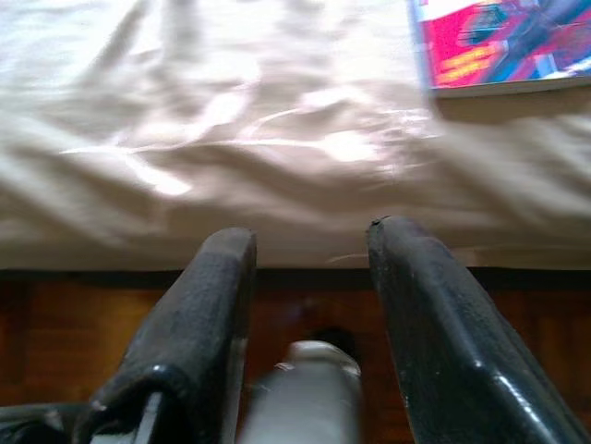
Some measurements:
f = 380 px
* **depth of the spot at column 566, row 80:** 25.2 cm.
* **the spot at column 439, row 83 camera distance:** 25.8 cm.
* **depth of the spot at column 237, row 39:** 26.5 cm.
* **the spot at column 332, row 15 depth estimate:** 27.0 cm.
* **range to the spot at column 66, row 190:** 27.1 cm.
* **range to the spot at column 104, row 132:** 26.0 cm.
